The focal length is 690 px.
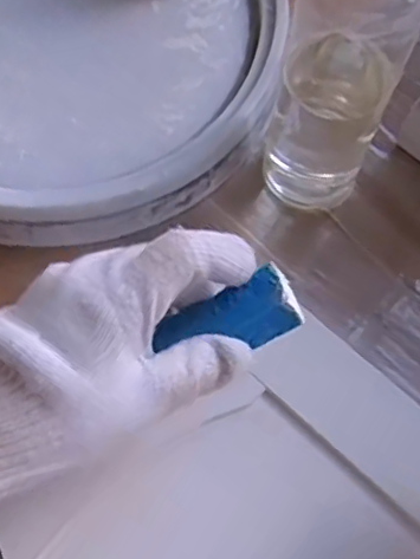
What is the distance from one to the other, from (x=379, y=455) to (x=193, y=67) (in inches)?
10.43

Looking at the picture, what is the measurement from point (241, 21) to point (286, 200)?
12.2 cm

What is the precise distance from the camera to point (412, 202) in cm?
44.0

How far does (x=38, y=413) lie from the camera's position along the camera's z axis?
25.7cm

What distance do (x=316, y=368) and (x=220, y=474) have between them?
0.080 meters

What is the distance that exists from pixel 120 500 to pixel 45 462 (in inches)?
3.84

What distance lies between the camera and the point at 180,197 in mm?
420

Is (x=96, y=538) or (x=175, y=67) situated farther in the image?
(x=175, y=67)

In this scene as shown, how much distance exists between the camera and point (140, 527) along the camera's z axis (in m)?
0.346

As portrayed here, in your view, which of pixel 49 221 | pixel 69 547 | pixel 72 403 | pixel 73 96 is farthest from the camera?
pixel 73 96

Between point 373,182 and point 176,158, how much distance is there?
12.5cm

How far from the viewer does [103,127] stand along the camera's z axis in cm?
43.4

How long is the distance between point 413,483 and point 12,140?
11.95 inches

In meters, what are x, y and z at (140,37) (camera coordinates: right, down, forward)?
(-0.046, -0.155, 0.463)

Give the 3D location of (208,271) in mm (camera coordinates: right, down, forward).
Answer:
(-1, -3, 285)

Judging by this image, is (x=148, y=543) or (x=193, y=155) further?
(x=193, y=155)

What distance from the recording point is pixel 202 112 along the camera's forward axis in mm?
438

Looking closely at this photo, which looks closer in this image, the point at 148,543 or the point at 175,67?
the point at 148,543

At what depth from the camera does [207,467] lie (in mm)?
356

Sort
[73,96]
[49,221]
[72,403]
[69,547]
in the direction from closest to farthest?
[72,403] → [69,547] → [49,221] → [73,96]

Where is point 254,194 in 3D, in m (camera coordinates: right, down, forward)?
(0.028, -0.053, 0.447)

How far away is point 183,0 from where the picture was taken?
1.557 feet

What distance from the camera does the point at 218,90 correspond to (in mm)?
443
